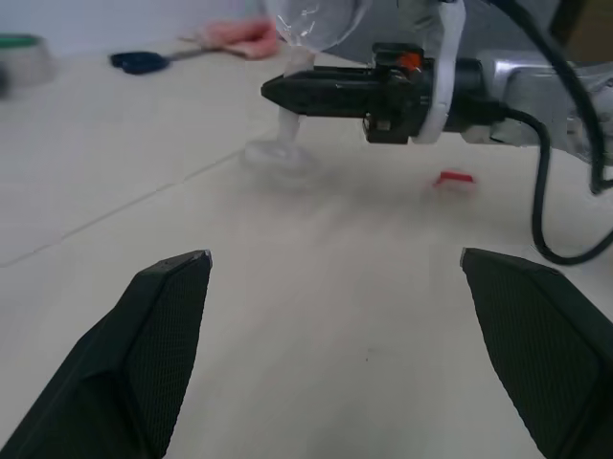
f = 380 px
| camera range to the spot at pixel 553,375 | 6.7 centimeters. |
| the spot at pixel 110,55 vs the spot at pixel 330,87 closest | The spot at pixel 330,87. |
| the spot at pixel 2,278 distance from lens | 23.4 centimeters. |
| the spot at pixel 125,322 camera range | 6.4 centimeters. |
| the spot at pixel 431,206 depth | 33.5 centimeters. |
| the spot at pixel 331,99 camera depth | 23.3 centimeters. |
